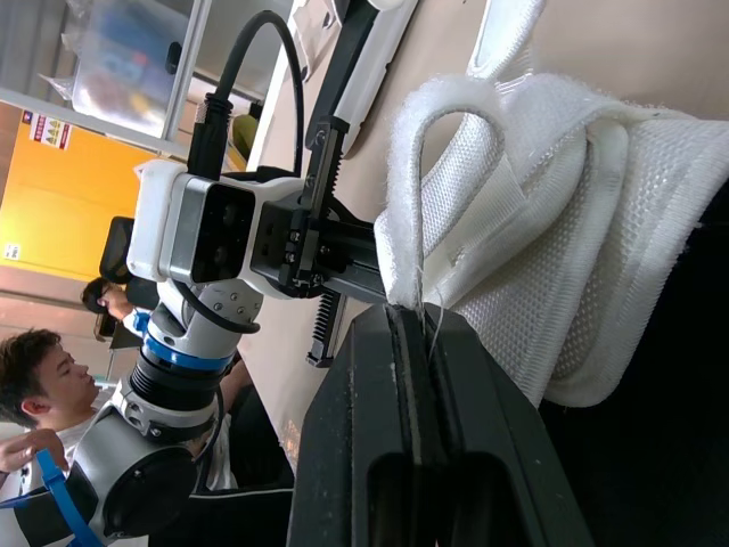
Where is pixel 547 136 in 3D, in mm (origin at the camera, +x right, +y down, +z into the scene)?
(41, -31, 99)

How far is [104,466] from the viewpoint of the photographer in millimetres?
278

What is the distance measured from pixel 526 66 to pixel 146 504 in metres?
0.318

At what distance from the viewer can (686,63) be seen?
0.147 meters

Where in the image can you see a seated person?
[34, 365]

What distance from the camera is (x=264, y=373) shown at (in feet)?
1.519

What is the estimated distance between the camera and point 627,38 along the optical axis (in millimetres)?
171

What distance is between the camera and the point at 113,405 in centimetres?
30.0

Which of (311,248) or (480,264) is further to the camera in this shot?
(311,248)

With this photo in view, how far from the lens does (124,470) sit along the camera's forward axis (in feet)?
0.893

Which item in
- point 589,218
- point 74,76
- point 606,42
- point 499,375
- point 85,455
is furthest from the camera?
point 74,76

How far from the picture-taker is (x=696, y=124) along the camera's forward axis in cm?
9.2

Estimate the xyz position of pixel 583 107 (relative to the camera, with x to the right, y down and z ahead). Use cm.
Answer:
(5.0, -3.8, 10.0)

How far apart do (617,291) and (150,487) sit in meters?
0.294

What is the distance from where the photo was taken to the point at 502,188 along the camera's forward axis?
0.332 feet

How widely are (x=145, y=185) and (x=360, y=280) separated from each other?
0.307 ft

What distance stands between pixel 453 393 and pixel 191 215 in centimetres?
13.4

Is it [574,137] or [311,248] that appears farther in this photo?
[311,248]
